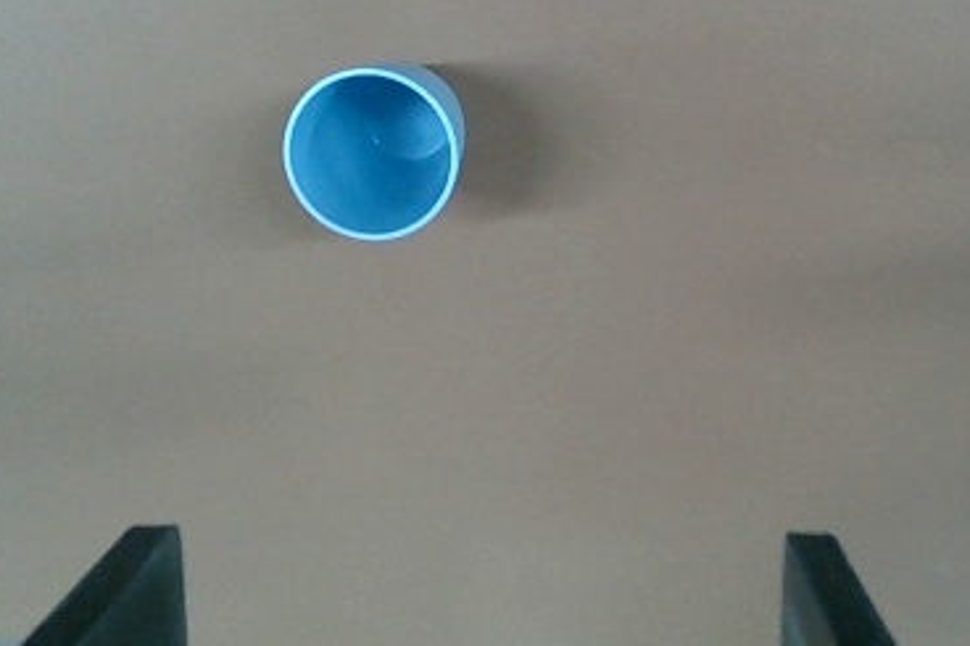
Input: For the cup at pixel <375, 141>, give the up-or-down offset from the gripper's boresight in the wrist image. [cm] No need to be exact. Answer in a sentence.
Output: The TCP, moving up or down in the tool frame to center on the cup at pixel <375, 141>, needs to go 4 cm up.
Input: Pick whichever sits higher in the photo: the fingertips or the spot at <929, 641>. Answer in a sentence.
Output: In the photo, the fingertips appear higher than the spot at <929, 641>.
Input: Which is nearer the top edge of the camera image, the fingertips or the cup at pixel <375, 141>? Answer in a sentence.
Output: The cup at pixel <375, 141> is closer to the top edge than the fingertips.
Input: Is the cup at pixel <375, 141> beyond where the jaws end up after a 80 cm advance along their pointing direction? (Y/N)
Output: N
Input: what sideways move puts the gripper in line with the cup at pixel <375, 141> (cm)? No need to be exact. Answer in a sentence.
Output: The lateral shift required before the jaws line up with the cup at pixel <375, 141> is 9 cm left.
